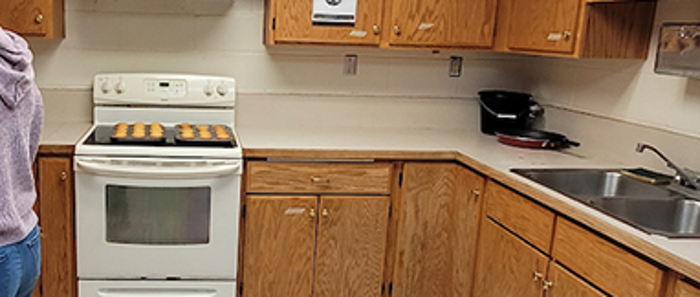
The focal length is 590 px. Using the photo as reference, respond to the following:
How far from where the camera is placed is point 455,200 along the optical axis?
2916 millimetres

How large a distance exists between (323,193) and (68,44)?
60.7 inches

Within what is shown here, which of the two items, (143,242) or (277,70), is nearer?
(143,242)

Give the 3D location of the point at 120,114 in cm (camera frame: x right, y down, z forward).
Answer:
(-120, -18, 291)

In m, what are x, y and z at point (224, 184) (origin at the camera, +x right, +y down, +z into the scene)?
(-0.57, 0.16, 2.59)

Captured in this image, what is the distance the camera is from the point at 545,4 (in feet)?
9.46

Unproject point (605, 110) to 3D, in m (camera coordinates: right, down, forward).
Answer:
(1.11, -0.17, 2.98)

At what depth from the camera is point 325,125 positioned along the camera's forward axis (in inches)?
132

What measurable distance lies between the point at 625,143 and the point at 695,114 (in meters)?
0.35

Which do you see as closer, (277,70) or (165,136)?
(165,136)

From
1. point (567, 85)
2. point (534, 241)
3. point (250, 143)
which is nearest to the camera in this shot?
point (534, 241)

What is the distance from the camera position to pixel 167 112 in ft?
9.81

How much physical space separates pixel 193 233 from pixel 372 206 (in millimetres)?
852

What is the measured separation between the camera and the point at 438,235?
2.97 meters

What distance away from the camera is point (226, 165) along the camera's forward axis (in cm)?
254

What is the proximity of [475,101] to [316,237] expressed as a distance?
4.31 feet

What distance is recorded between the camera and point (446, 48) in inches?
124

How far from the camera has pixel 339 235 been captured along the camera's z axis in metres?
2.86

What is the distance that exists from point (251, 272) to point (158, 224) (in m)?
0.51

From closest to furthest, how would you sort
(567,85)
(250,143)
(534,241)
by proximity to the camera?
(534,241), (250,143), (567,85)

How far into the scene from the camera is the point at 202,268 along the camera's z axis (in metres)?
2.66

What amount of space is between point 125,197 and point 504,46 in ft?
6.54

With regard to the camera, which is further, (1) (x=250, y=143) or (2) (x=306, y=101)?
(2) (x=306, y=101)
